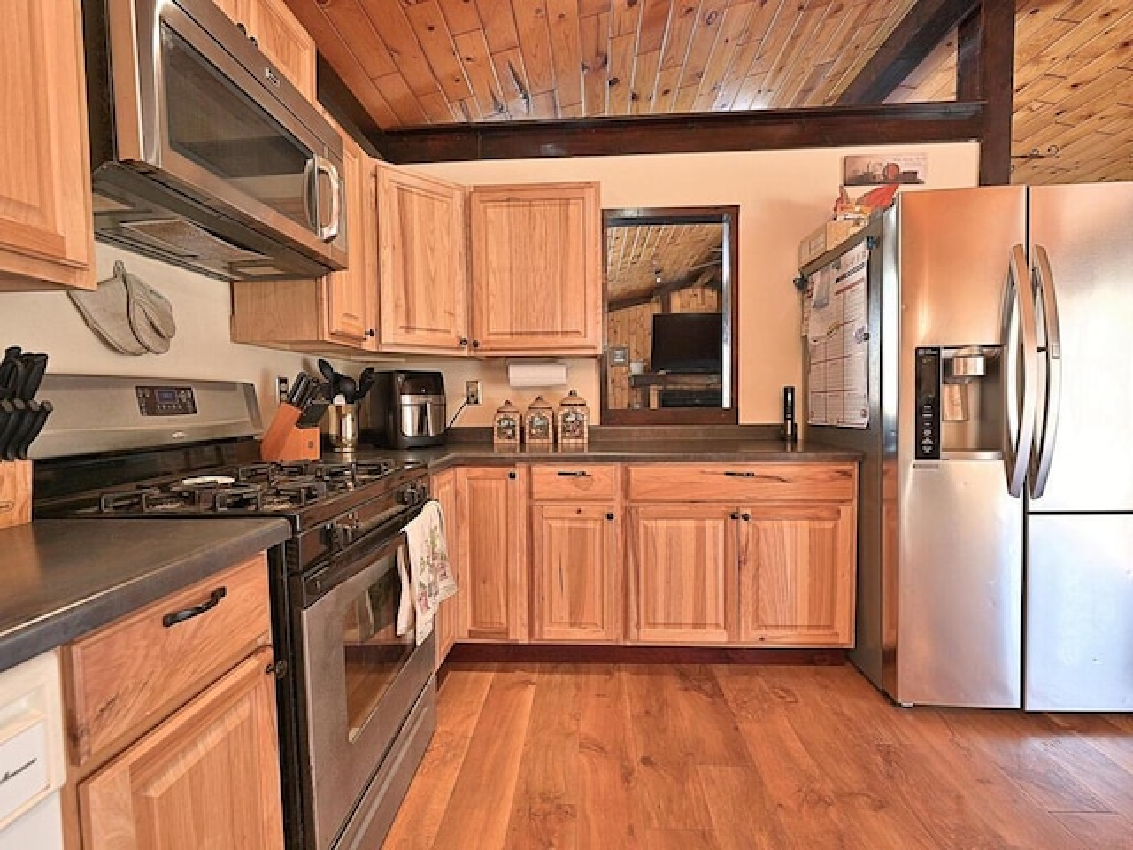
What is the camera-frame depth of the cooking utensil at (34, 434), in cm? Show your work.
Opposite edges: (46, 401), (17, 458)
Physical size across the view: about 12.4 cm
Size in the image = sqrt((46 - 17)^2 + (458 - 401)^2) = 64 px
Focal length: about 580 px
Distance from the camera = focal length * physical size / size in the image = 580 * 12.4 / 64 = 112.4 cm
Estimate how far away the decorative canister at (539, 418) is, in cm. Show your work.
Opposite edges: (539, 395), (539, 446)
Physical size across the view: about 24.0 cm
Size in the image = 446 - 395 = 51 px
Distance from the camera = focal length * physical size / size in the image = 580 * 24.0 / 51 = 272.9 cm
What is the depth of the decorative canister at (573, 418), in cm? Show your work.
Opposite edges: (573, 389), (573, 447)
Physical size across the view: about 27.3 cm
Size in the image = 447 - 389 = 58 px
Distance from the camera = focal length * physical size / size in the image = 580 * 27.3 / 58 = 273.0 cm
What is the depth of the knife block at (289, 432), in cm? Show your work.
Opposite edges: (261, 440), (320, 440)
Physical size across the view: about 19.8 cm
Size in the image = 320 - 261 = 59 px
Distance from the camera = focal length * physical size / size in the image = 580 * 19.8 / 59 = 194.6 cm
